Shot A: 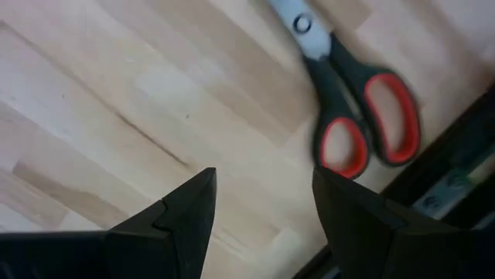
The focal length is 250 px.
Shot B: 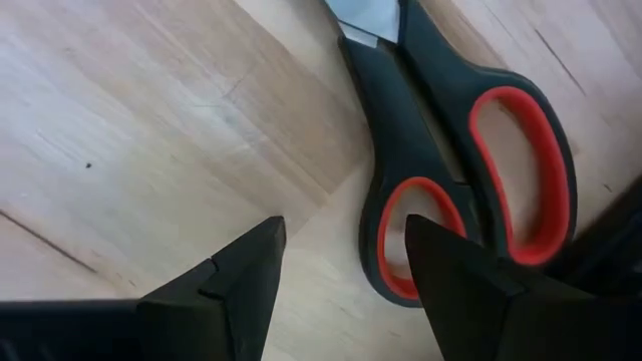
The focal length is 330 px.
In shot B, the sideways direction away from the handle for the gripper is left.
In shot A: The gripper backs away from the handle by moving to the left.
